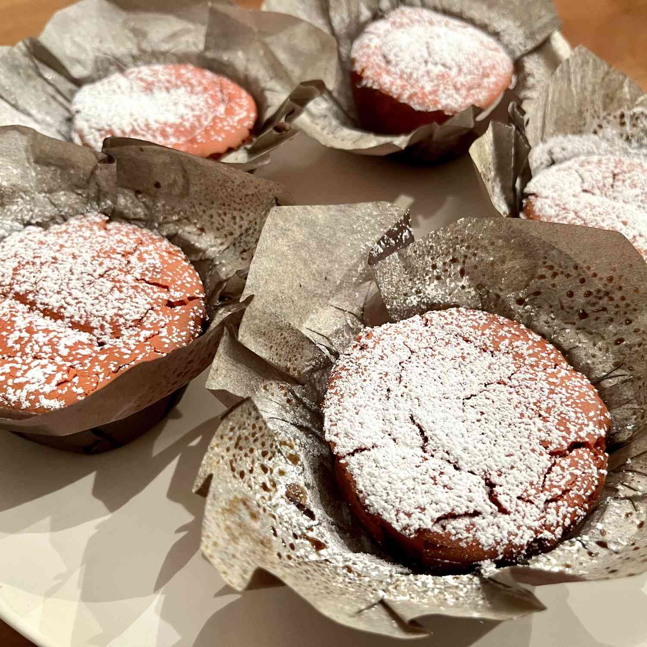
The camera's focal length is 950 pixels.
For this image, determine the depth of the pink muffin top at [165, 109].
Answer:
Close to 329 mm.
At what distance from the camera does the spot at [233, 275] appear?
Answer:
Looks like 274 mm.
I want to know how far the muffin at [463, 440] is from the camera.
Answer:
Roughly 238 mm.
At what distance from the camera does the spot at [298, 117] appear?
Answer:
About 331 mm from the camera.
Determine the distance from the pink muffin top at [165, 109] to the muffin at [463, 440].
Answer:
Looks like 164 mm.
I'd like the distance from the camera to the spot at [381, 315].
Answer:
Roughly 270 mm from the viewpoint.
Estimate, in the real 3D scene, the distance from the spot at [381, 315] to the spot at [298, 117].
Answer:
It's about 96 mm.
